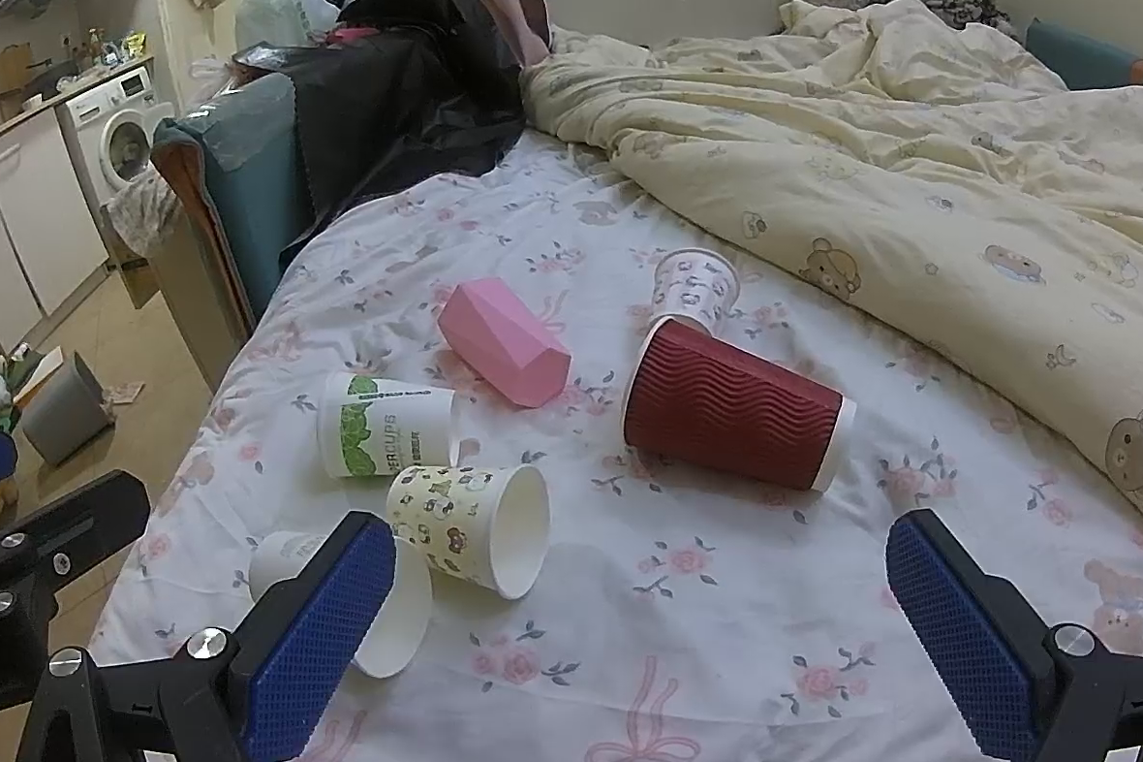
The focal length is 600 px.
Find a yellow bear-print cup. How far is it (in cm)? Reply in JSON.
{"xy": [479, 522], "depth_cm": 26.9}
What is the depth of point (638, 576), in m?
0.310
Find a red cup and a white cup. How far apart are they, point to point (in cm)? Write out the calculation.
Red cup: at (705, 403), depth ≈ 34.0 cm
White cup: at (377, 426), depth ≈ 33.4 cm
Difference in the image plane ≈ 19.7 cm
Depth difference = 34.0 - 33.4 = 0.6 cm
Distance = √(difference in the image plane² + depth difference²) = √(19.7² + 0.6²) = 19.7 cm
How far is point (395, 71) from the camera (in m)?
0.832
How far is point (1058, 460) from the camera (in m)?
0.330
